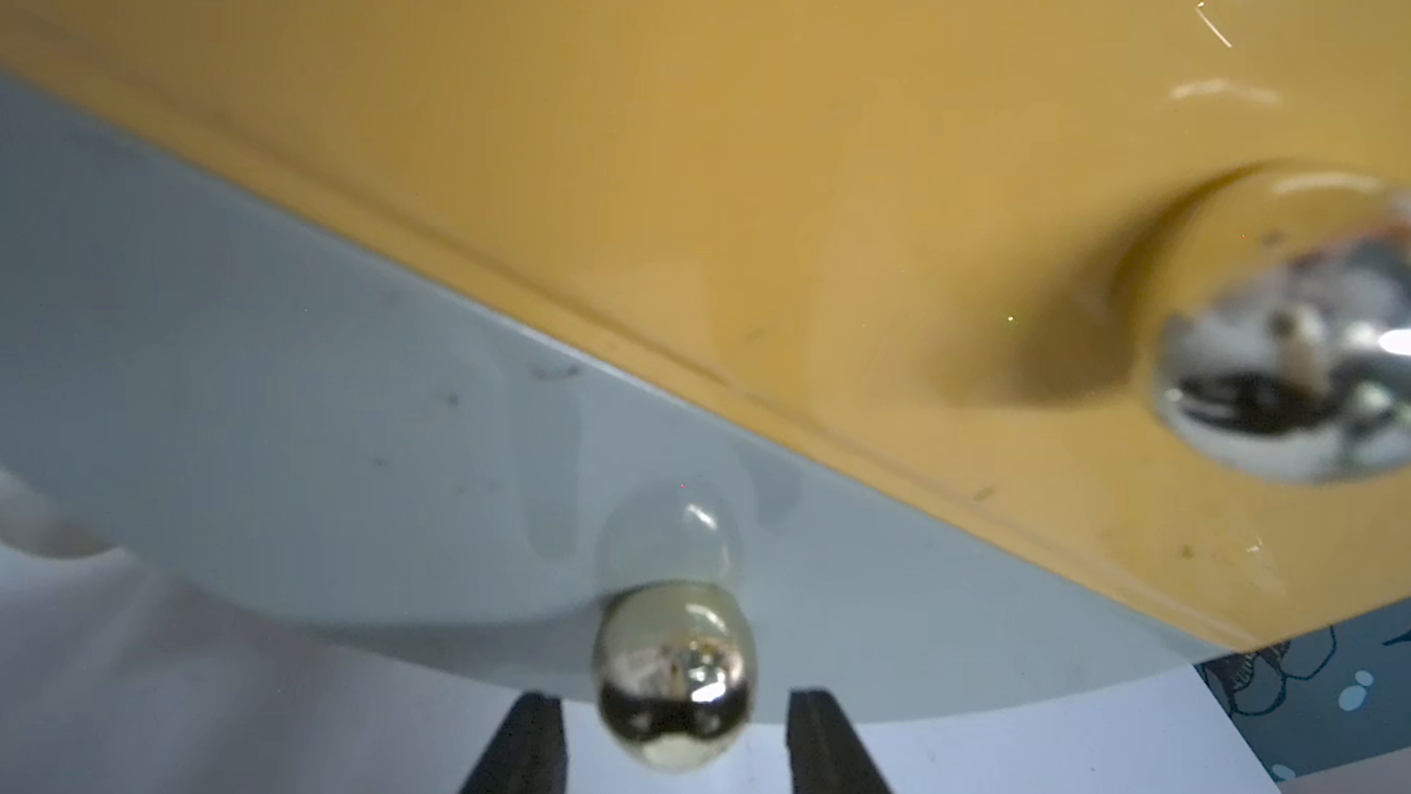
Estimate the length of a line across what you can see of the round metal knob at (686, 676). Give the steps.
Real span: about 2.0 cm
Edges: (595, 676), (755, 676)
Span in pixels = 755 - 595 = 160 px
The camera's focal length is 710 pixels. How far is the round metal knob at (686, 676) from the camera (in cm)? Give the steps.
Distance from the camera = focal length * real span / span in pixels = 710 * 2.0 / 160 = 8.9 cm
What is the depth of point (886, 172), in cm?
5.0
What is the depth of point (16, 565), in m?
0.104
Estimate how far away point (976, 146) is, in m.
0.049
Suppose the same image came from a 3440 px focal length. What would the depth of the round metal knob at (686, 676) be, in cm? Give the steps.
Distance from the camera = focal length * real span / span in pixels = 3440 * 2.0 / 160 = 43.0 cm
